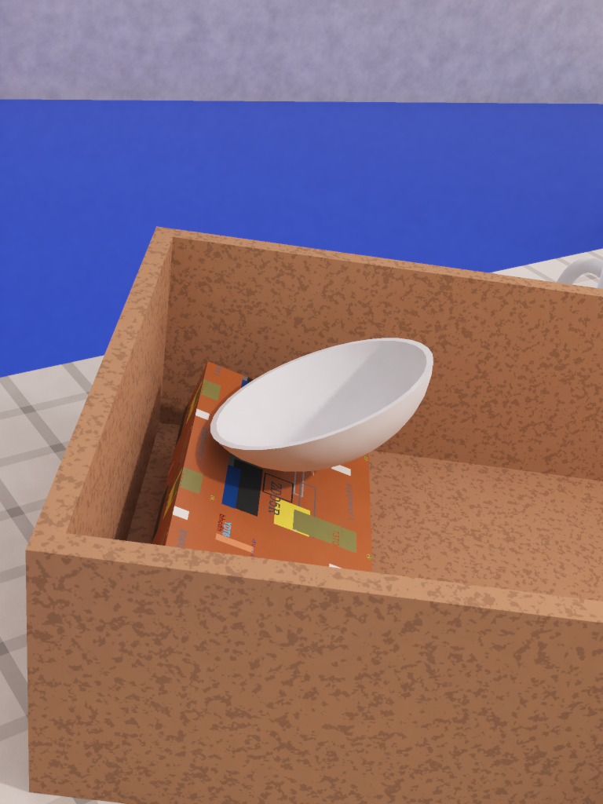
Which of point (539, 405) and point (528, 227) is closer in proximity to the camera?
point (539, 405)

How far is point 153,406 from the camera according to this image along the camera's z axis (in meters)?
0.547

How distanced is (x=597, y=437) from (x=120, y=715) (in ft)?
1.113

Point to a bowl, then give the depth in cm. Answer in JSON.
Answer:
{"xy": [326, 405], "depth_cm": 51.6}

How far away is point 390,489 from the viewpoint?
569 millimetres

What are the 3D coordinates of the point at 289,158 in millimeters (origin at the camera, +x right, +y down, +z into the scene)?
(-39, -771, 3244)

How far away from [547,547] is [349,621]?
0.243 meters

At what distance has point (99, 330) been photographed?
7.150ft

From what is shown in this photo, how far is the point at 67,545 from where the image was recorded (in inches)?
12.76

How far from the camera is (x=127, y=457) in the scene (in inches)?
18.26

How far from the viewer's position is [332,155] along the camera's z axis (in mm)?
3324

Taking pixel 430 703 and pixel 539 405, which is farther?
pixel 539 405

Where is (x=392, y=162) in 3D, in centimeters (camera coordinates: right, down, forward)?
(29.7, -78.6, 335.1)

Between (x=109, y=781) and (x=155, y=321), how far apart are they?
218 mm

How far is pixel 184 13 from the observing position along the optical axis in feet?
11.295

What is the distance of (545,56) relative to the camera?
4107 millimetres

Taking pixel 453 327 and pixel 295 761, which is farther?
pixel 453 327

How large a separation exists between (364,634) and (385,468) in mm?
256
